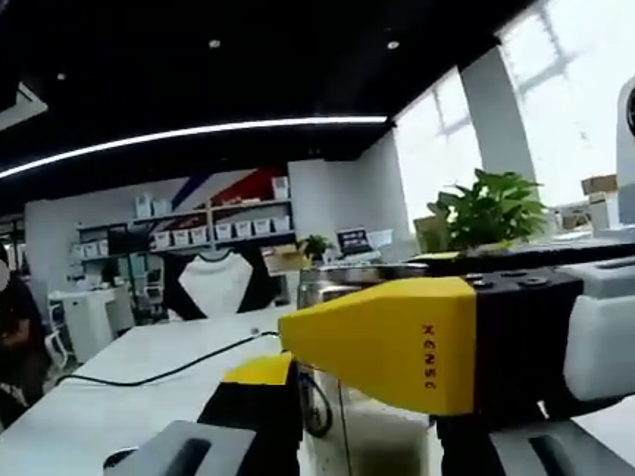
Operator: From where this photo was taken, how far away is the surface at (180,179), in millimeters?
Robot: 5157 millimeters
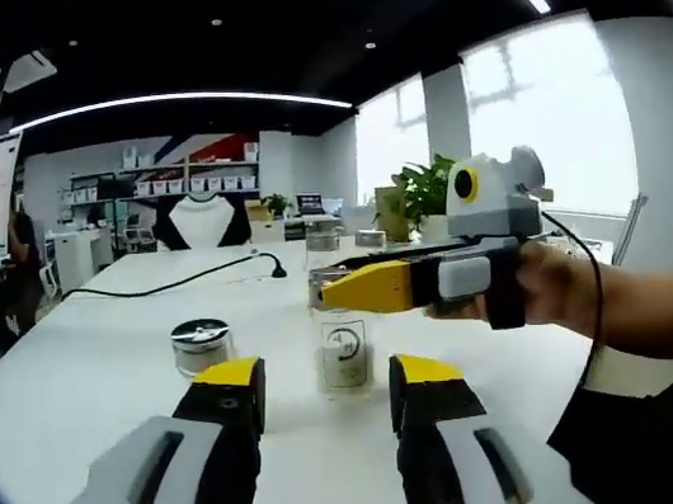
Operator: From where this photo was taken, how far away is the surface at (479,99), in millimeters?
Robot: 2195 millimeters
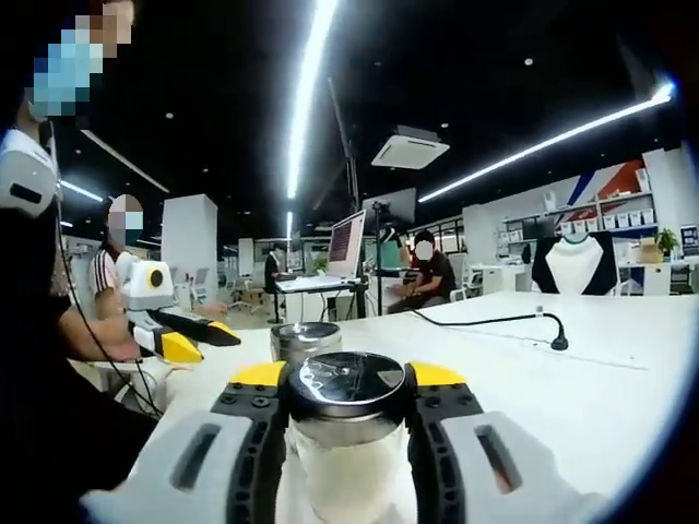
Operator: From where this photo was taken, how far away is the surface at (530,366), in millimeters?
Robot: 244 millimeters
